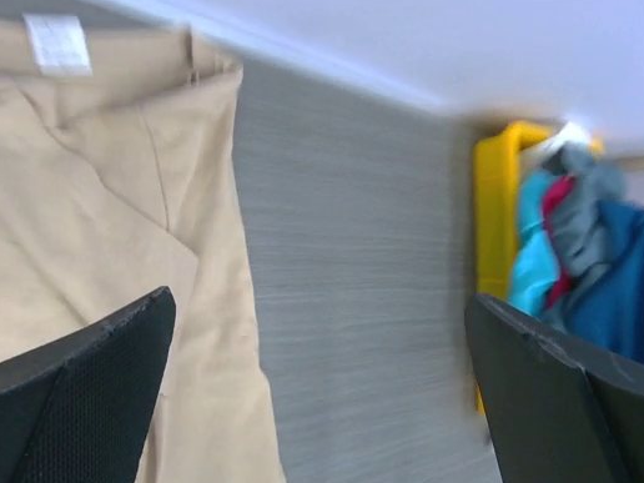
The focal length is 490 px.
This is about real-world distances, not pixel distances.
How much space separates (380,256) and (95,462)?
432 mm

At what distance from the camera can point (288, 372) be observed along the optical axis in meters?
0.444

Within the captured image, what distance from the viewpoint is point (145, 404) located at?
12.5cm

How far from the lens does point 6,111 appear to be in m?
0.314

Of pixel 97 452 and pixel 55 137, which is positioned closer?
pixel 97 452

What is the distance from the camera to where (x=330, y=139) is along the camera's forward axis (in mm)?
475

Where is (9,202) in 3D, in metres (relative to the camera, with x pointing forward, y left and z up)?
(0.315, 0.199, 0.025)

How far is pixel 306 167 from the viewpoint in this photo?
0.458m

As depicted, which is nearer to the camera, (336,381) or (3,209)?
(3,209)

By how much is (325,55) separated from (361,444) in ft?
1.252

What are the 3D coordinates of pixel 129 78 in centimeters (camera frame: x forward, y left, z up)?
(36.1, 14.2, 12.0)

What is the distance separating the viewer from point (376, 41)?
0.412 meters

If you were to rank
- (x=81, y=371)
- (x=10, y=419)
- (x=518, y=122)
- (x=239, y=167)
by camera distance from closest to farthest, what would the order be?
1. (x=10, y=419)
2. (x=81, y=371)
3. (x=239, y=167)
4. (x=518, y=122)

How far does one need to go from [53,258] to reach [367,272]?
0.286 m

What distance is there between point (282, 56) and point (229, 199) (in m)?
0.141

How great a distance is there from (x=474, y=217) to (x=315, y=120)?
0.265 meters

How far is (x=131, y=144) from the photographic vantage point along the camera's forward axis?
0.362m

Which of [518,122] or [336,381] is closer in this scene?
[336,381]

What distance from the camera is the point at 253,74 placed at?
0.424 metres

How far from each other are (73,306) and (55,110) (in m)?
0.133

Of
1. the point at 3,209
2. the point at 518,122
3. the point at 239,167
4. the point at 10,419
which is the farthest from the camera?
the point at 518,122

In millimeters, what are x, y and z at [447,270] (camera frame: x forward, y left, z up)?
(585, -151, -34)

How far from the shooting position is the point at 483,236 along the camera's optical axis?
601 mm
